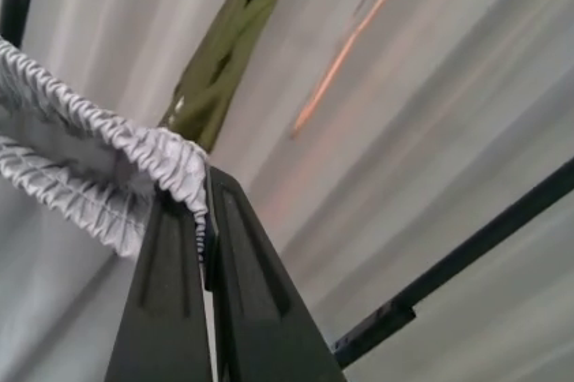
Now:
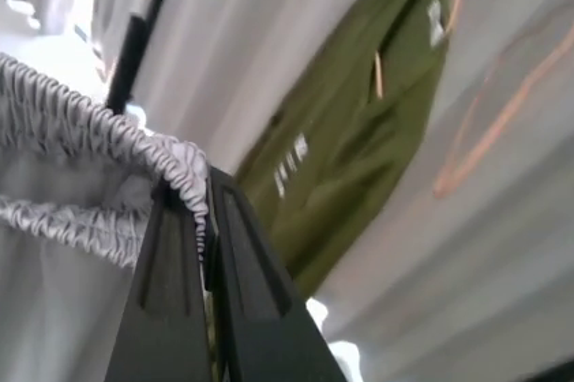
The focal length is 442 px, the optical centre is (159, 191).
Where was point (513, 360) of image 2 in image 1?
[394, 290]
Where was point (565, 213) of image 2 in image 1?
[424, 155]
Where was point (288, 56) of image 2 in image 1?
[178, 26]
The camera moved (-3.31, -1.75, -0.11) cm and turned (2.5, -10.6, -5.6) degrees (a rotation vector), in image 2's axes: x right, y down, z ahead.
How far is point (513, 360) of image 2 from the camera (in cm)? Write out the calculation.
Same point in image 1: (394, 290)
Lens distortion: too large to triangulate
Depth ≈ 100.3 cm
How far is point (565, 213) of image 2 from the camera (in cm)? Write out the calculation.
Same point in image 1: (424, 155)
Lens distortion: too large to triangulate
Depth ≈ 86.5 cm
